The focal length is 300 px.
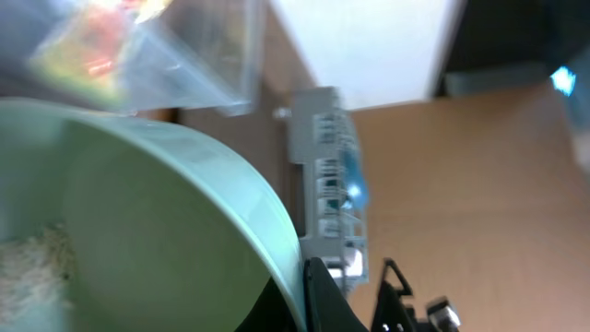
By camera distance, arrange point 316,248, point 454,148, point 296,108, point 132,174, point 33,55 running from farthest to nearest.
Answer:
point 454,148 → point 296,108 → point 316,248 → point 33,55 → point 132,174

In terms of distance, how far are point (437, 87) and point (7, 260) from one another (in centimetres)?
121.6

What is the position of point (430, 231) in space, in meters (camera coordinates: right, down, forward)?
(0.460, 0.225, 1.030)

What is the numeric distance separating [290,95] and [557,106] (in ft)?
3.087

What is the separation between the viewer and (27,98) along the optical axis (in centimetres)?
15.9

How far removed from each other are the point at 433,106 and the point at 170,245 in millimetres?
1155

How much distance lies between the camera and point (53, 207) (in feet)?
0.374

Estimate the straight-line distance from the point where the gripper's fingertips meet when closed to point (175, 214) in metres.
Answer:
0.052

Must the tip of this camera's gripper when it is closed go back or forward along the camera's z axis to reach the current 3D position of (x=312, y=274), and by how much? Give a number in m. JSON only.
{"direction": "back", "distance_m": 0.017}

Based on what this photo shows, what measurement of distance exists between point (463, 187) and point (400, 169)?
215 mm

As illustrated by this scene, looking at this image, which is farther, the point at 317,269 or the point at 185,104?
the point at 185,104

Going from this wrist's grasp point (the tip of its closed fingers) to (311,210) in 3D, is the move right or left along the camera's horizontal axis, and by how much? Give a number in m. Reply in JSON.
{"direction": "right", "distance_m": 0.027}

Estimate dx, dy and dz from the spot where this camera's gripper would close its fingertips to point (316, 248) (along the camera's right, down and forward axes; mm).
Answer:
(37, 121, 471)

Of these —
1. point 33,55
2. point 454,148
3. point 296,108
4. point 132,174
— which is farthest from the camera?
point 454,148

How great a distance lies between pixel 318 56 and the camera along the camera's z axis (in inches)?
31.03

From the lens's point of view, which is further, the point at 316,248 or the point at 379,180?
the point at 379,180

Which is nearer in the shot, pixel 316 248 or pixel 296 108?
pixel 316 248

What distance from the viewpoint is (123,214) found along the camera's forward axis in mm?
117

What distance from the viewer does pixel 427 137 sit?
108.8 centimetres

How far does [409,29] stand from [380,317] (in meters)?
0.617

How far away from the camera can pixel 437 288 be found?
0.995 metres

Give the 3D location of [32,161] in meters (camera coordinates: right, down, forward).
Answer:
(-0.092, -0.002, 0.102)

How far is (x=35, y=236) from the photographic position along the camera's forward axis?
0.375ft

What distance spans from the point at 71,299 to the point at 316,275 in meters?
0.107

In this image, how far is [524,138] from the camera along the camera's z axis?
3.281ft

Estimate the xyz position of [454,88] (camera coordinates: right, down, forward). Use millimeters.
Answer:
(576, -285, 1091)

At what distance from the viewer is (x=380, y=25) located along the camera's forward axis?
2.224ft
